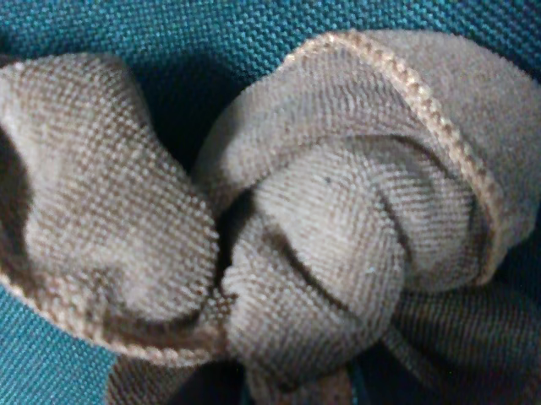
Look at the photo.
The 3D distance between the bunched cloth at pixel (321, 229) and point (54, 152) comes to 1.7 in.
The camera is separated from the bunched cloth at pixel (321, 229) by 3.1 in.
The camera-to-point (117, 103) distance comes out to 3.2 in.
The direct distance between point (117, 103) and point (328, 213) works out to 1.5 in.
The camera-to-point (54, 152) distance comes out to 3.2 in.
